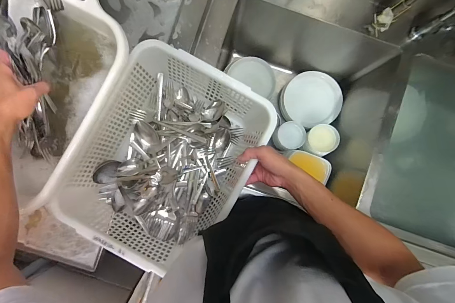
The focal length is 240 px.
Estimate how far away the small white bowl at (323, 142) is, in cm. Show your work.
Edge pixels: (306, 140), (339, 140)
Real size ≈ 11.9 cm
Size in pixels = 339 − 306 = 33 px
Distance from the camera = focal length × real size ÷ size in pixels = 240 × 11.9 ÷ 33 = 86.5 cm
